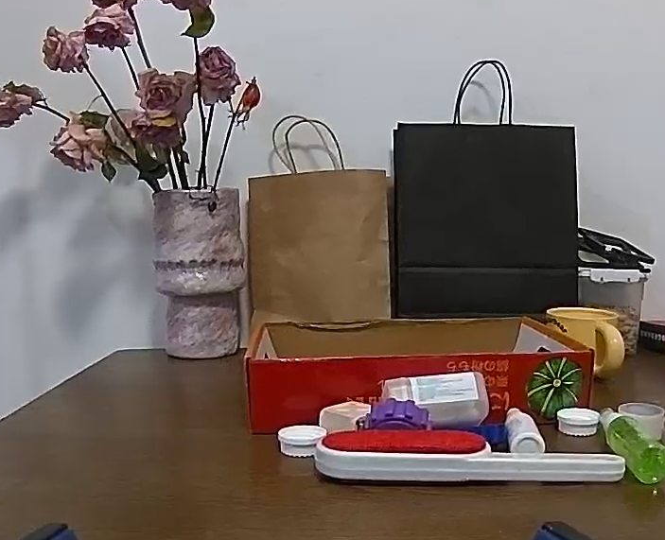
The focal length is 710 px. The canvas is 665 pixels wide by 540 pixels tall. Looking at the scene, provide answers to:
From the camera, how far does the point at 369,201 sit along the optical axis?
1010mm

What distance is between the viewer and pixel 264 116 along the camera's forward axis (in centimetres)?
106.9

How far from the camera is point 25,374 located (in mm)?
1127

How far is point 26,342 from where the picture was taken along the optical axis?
44.18 inches

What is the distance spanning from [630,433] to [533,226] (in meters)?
0.459

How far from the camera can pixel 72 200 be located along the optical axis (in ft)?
3.609

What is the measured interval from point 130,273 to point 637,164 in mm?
826

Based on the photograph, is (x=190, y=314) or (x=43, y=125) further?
(x=43, y=125)

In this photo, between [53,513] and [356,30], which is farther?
[356,30]

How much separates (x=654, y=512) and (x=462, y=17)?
2.701ft

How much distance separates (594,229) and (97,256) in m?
0.791

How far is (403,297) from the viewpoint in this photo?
3.175 feet

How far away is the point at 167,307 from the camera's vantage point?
1018 mm

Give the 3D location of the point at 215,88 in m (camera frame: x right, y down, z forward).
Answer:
(-0.149, -0.237, 0.887)

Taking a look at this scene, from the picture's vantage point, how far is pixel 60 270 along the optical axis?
111.0cm

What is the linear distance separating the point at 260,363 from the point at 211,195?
398 mm

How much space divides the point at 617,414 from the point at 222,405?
0.401 meters

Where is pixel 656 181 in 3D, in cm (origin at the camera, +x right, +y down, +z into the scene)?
(51.5, -15.2, 103.7)

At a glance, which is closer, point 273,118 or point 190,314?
point 190,314

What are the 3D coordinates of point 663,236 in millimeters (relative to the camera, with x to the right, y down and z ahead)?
(529, -64, 1044)

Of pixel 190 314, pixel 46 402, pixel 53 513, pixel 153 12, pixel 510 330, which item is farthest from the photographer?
pixel 153 12

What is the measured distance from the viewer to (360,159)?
106.5 cm

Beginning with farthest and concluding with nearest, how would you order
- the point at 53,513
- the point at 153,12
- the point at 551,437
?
the point at 153,12 > the point at 551,437 > the point at 53,513
